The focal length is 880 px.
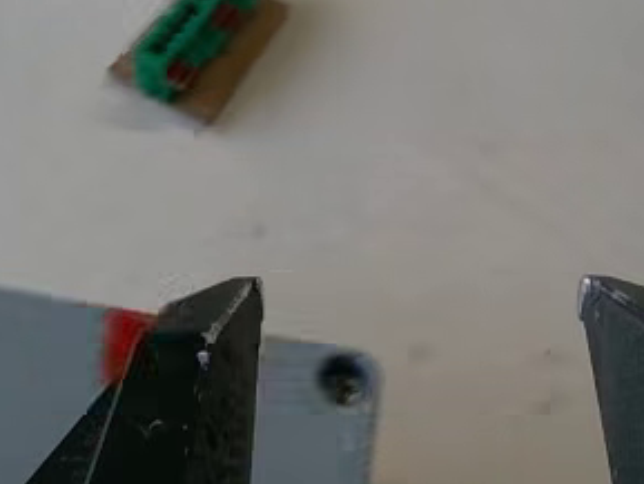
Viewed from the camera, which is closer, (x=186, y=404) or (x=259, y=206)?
(x=186, y=404)

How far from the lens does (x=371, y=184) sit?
201mm

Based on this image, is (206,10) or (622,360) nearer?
(622,360)

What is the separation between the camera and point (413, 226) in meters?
0.20

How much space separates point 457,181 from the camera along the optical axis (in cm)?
20.3

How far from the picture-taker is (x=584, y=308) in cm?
10.0

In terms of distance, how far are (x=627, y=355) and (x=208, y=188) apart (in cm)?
12.7

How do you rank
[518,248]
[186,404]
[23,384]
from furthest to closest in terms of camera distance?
[518,248] → [23,384] → [186,404]

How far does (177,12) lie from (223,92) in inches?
0.84

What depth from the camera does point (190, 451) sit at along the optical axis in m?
0.07

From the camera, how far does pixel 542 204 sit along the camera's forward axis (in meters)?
0.20

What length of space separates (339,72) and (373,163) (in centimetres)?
2.9

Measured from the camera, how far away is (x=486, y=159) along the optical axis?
0.21 meters

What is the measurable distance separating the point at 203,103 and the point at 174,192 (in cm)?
2.6

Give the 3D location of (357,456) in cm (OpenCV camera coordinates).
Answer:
(0.5, 2.8, 11.4)

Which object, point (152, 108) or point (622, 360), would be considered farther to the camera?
point (152, 108)

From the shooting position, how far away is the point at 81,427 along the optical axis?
0.225ft

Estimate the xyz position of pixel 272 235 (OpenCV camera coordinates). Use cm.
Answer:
(-1.1, -0.1, 19.1)

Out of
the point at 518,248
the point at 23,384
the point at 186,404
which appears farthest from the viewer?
the point at 518,248

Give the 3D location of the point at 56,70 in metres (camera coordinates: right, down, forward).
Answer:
(-0.063, -0.041, 0.210)

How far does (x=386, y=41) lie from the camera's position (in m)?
0.23

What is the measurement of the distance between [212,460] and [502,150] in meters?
0.15
